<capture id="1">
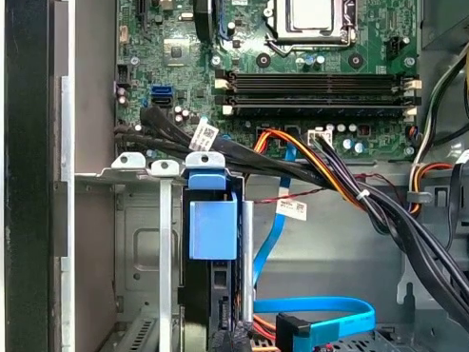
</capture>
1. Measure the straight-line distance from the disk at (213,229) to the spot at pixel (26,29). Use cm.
11.4 cm
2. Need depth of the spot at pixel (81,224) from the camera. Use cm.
23.1 cm
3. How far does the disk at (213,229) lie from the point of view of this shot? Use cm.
16.7 cm
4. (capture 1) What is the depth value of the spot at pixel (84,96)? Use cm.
23.6 cm
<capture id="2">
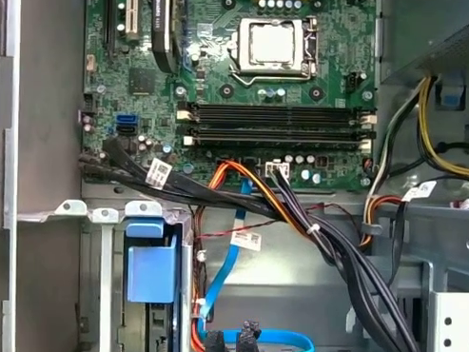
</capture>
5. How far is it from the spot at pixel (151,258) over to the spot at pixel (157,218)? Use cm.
1.9 cm
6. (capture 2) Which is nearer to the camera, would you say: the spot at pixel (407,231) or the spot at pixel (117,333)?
the spot at pixel (117,333)
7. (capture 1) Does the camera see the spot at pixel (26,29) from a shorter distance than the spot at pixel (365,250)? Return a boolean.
true
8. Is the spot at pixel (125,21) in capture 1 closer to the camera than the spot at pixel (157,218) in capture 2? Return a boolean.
false
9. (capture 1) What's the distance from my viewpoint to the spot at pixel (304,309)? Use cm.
21.5 cm
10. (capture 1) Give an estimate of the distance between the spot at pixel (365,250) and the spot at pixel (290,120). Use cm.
13.0 cm
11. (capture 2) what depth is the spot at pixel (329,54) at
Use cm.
32.8 cm
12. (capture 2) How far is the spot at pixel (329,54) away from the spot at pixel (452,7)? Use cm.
9.9 cm
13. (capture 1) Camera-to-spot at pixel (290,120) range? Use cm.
30.8 cm
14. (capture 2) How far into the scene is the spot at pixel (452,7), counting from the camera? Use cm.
24.5 cm
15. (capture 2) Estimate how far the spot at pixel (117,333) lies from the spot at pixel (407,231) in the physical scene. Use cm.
20.1 cm
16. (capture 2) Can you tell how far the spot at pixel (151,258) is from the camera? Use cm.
17.3 cm
